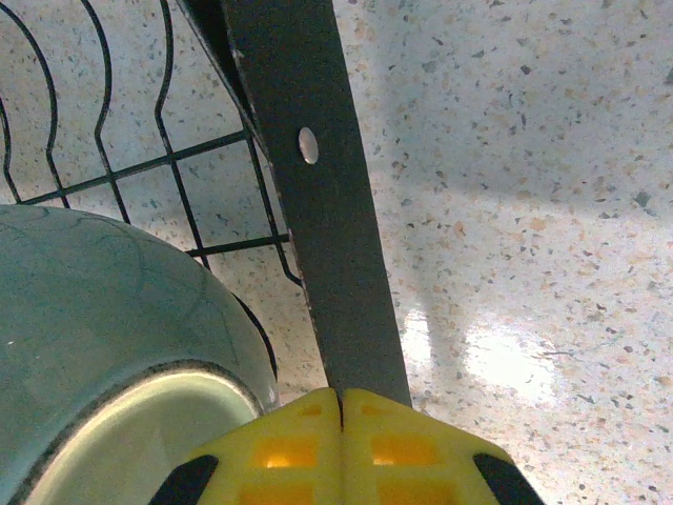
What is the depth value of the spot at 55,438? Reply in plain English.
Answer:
Depth: 7 cm.
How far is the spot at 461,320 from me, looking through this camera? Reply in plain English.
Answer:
It's 15 cm away.
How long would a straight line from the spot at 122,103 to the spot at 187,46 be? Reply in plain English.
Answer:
It's about 5 cm.
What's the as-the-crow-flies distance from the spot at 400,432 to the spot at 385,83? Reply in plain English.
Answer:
11 cm
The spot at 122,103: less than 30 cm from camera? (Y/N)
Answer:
Y
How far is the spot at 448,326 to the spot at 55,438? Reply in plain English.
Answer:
I get 12 cm.
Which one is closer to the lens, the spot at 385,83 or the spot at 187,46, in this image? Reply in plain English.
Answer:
The spot at 385,83 sits closer.
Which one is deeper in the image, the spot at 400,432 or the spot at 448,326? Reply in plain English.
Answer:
I think the spot at 448,326.
